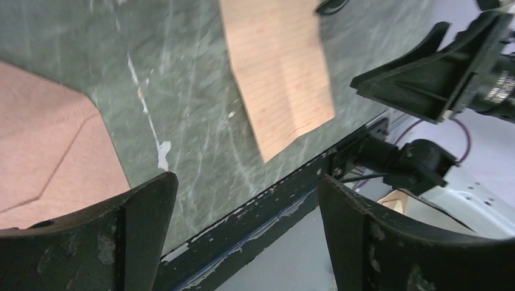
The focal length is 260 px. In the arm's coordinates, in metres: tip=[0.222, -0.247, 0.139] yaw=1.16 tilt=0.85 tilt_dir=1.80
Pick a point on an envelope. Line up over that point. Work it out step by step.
Envelope: at (61, 172)
Going straight down, the gripper lands at: (156, 122)
Error right in the picture ~ -0.077 m
Error up in the picture ~ -0.023 m
Picture right, in the arm's axes = (cos(yaw), sin(yaw)) = (cos(1.16), sin(1.16)) = (0.399, 0.917)
Picture up, in the arm's axes = (-sin(yaw), cos(yaw)) = (-0.917, 0.399)
Move = error right * picture right + error up * picture up = -0.077 * (0.399, 0.917) + (-0.023) * (-0.917, 0.399) = (-0.010, -0.080) m
Target = tip + move = (0.222, -0.247) + (-0.010, -0.080) = (0.212, -0.327) m
Length of the move = sqrt((-0.010)**2 + (-0.080)**2) = 0.081 m
Lined up to begin with (within 0.02 m)? 0.081 >= 0.02, so no
